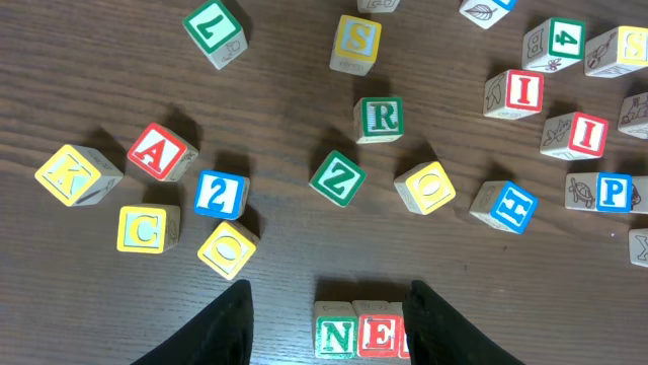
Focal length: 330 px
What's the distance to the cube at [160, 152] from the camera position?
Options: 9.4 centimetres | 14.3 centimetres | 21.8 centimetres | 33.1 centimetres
21.8 centimetres
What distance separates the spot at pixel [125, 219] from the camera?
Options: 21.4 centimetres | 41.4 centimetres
21.4 centimetres
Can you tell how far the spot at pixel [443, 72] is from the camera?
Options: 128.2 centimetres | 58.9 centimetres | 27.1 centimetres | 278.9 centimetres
27.1 centimetres
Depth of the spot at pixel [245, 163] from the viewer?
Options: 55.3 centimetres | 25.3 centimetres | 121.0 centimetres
25.3 centimetres
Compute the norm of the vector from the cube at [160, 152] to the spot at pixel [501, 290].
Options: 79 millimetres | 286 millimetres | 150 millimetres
286 millimetres
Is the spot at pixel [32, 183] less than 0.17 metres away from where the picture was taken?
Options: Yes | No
No
